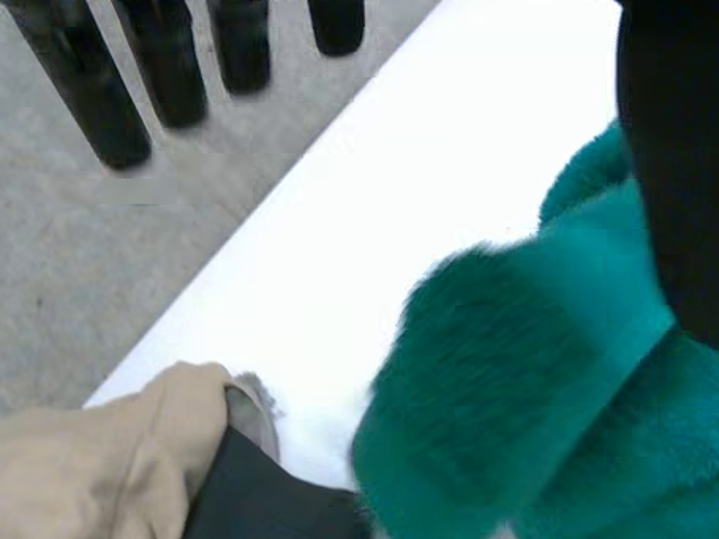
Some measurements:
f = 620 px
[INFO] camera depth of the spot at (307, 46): 28 inches
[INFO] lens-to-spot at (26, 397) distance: 23 inches
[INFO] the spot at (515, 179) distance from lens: 16 inches
